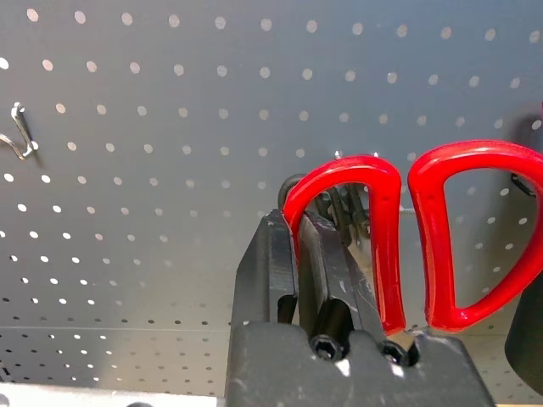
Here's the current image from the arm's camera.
> From where this photo was taken, how far away is the scissors @ 441,229 (centimetres)? Format: JSON
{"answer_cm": 10.4}
> What is the depth value of the point at 539,114 (centimetres)? Format: JSON
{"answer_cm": 19.9}
> What's the extra depth of the point at 119,342 beyond the point at 464,282 (centimetres)? Format: JSON
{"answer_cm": 4.8}
> How far away does the point at 36,240 sit from the point where this was shot (centimetres)? Format: JSON
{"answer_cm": 25.5}
> Estimate how far from the lens the point at 74,268 is. (Unit: centimetres) Format: JSON
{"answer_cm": 27.0}
> Please tell me the depth of the point at 153,265 as seen from the camera. (Unit: centimetres) Format: JSON
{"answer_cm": 26.7}
